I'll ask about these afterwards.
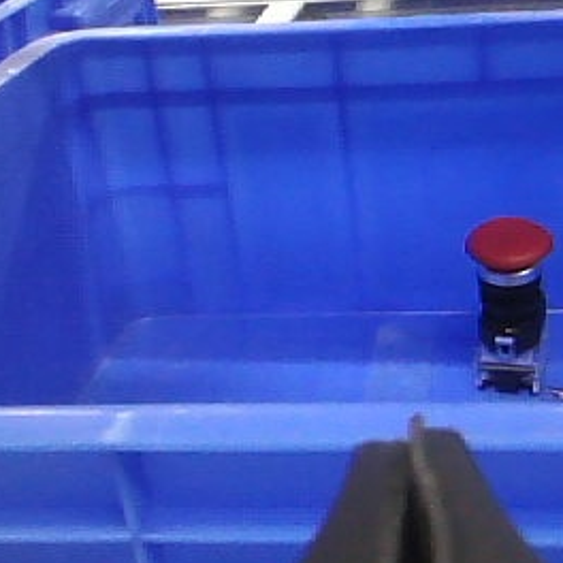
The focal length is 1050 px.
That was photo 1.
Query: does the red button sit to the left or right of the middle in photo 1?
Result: right
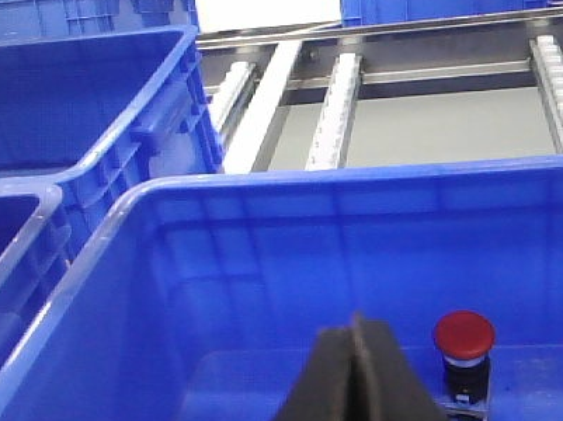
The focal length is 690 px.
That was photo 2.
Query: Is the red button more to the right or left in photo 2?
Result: right
